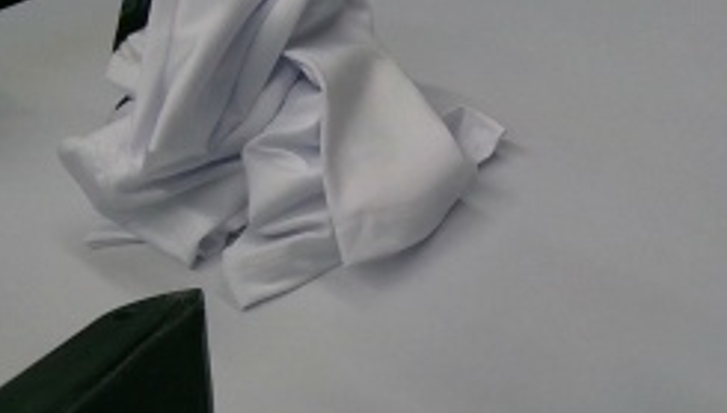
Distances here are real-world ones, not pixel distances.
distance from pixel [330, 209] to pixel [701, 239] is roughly 5.2 inches
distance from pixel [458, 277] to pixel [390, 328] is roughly 1.2 inches
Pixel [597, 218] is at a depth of 9.3 inches.
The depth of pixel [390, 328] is 8.6 inches.
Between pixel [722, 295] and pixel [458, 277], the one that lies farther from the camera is pixel [458, 277].
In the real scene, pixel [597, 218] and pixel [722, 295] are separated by 2.2 inches, point to point.
